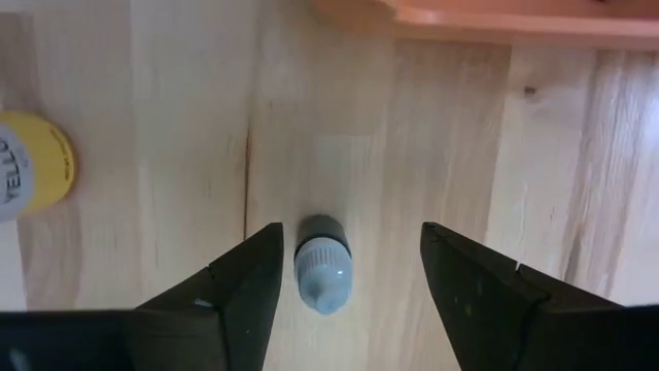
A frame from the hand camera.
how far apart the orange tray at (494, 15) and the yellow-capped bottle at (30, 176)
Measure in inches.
Around 5.1 in
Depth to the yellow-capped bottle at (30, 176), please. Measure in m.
Around 0.098 m
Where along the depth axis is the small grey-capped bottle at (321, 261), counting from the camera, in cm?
Around 9.5 cm
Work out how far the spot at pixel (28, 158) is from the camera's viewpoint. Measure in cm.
Around 9.8 cm
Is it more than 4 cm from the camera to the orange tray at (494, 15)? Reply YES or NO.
YES
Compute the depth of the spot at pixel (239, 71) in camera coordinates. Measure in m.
Around 0.117 m
